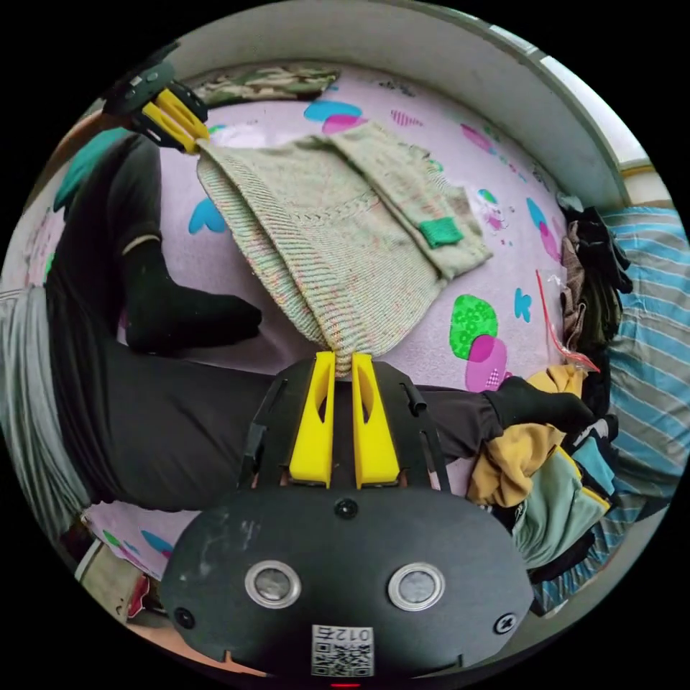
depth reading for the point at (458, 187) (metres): 0.412
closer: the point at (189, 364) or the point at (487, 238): point at (189, 364)
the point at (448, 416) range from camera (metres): 0.343
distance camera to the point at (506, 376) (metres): 0.479
